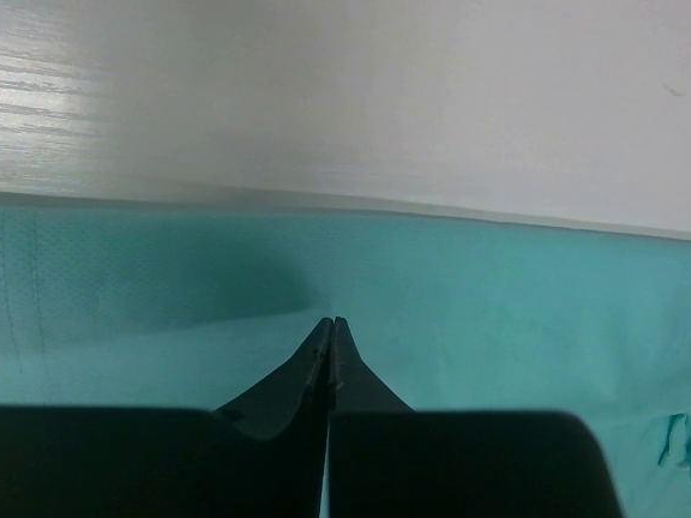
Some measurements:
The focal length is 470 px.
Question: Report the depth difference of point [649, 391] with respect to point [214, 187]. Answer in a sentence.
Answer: Subtracting the depth of point [214, 187] from that of point [649, 391] gives 13.6 cm.

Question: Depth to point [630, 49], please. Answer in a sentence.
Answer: The depth at point [630, 49] is 19.4 cm.

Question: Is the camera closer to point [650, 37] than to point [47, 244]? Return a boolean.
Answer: False

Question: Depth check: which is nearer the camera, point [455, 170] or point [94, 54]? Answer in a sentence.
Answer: Depth-wise, of point [455, 170] and point [94, 54], the nearer is point [94, 54].

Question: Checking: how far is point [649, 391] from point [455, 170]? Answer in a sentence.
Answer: distance from point [649, 391] to point [455, 170] is roughly 21.3 cm

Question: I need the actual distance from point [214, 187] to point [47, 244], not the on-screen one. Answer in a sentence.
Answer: The vector from point [214, 187] to point [47, 244] has a length of 4.9 cm.

